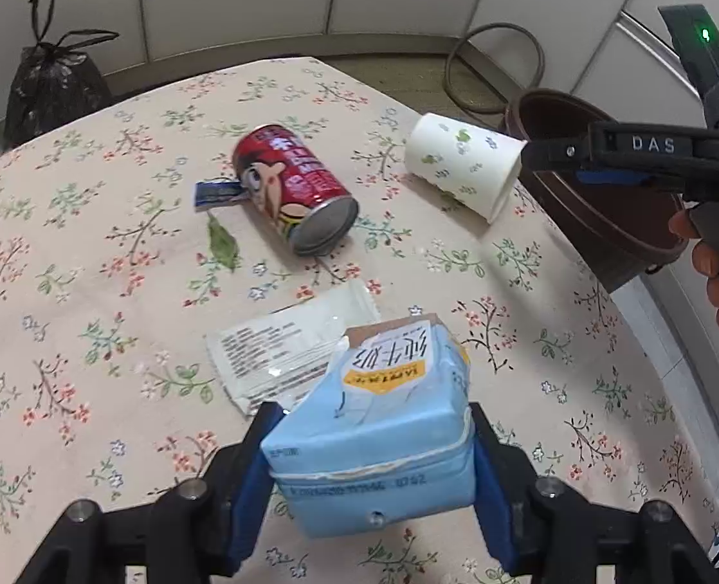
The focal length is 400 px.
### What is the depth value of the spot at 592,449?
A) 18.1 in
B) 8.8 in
B

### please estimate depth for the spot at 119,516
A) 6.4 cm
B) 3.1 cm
A

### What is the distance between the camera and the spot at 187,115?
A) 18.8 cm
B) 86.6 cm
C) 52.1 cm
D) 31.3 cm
D

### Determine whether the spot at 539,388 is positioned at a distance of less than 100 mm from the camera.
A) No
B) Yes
A

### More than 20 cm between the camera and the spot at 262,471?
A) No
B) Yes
A

